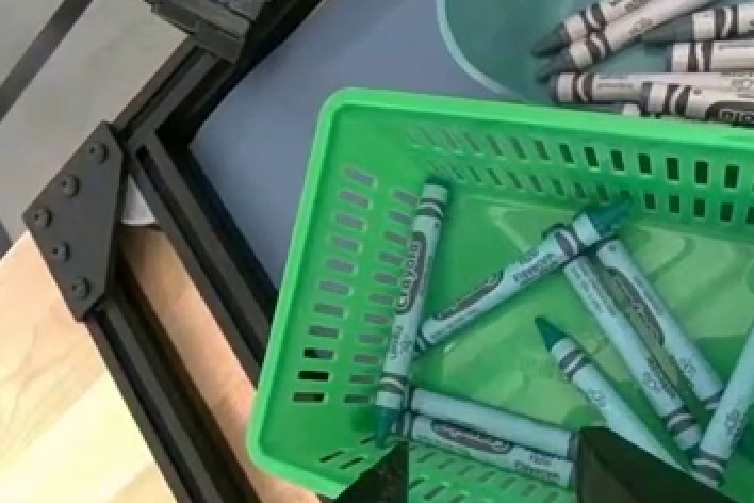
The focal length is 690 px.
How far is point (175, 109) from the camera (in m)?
0.28
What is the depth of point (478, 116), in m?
0.18
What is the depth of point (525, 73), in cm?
22.6
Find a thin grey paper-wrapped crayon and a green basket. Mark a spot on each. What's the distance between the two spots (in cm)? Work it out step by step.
Thin grey paper-wrapped crayon: at (414, 282), depth: about 23.3 cm
Green basket: at (727, 186), depth: about 17.9 cm
Difference across the image: about 8.4 cm
Depth difference = 23.3 - 17.9 = 5.4 cm
Straight-line distance = sqrt(difference across the image^2 + depth difference^2) = sqrt(8.4^2 + 5.4^2) = 10.0 cm
